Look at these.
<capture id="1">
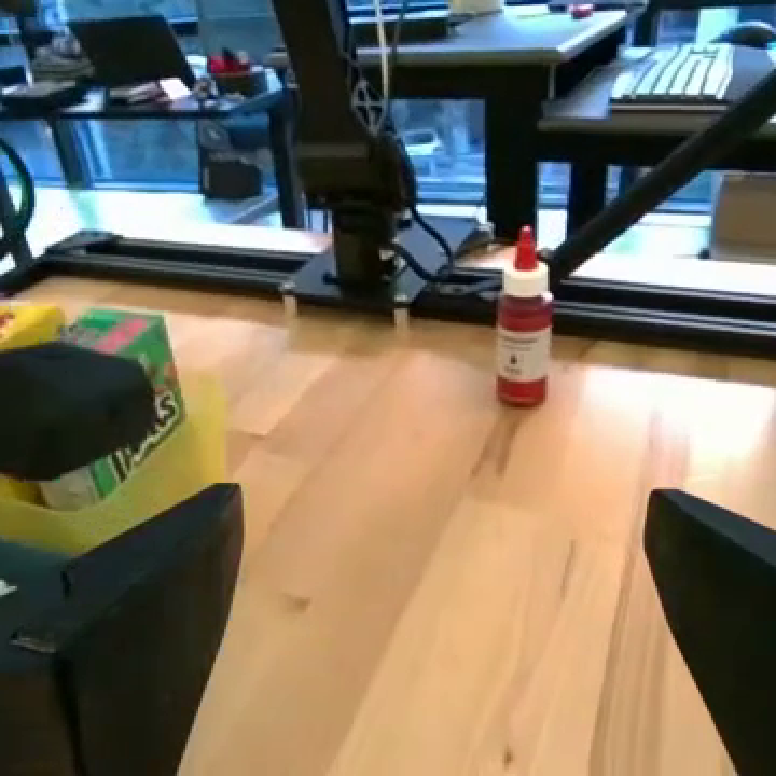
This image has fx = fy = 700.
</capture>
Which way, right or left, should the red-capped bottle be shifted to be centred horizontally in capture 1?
Left
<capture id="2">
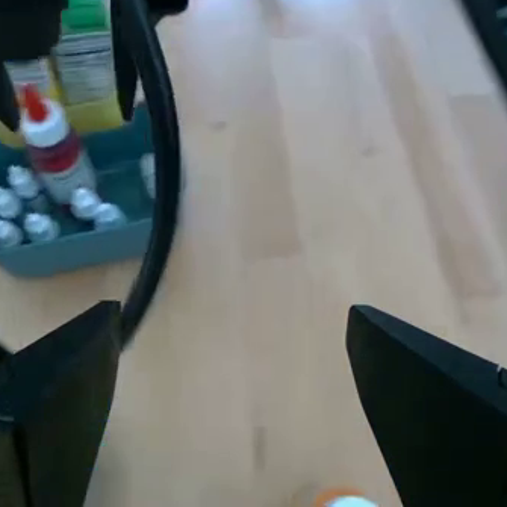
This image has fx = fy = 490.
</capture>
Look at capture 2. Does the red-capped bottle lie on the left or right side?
Left
